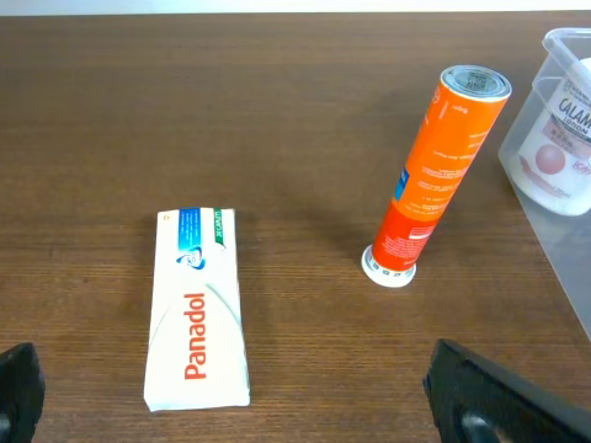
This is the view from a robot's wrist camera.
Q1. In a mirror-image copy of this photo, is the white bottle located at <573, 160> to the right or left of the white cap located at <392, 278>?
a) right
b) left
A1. b

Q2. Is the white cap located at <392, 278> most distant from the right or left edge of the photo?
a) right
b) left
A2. b

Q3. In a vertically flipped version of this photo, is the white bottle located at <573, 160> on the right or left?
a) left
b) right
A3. b

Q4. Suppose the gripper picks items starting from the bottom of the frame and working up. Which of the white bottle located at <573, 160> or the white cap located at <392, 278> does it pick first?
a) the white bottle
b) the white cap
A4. b

